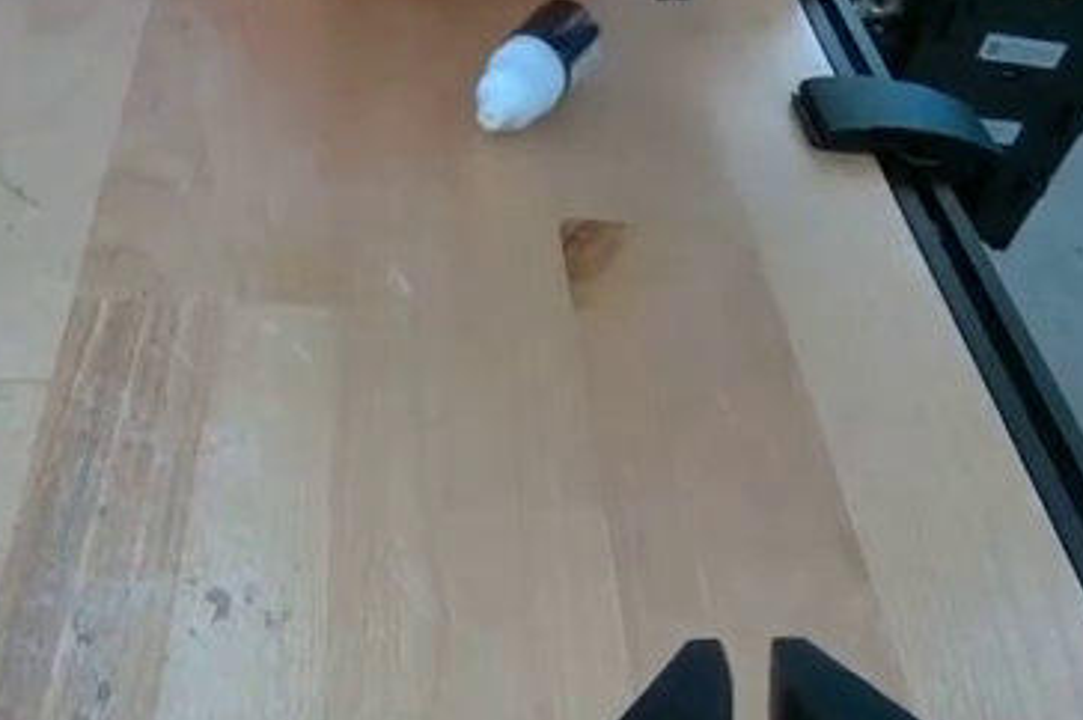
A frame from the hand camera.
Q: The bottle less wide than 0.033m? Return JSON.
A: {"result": true}
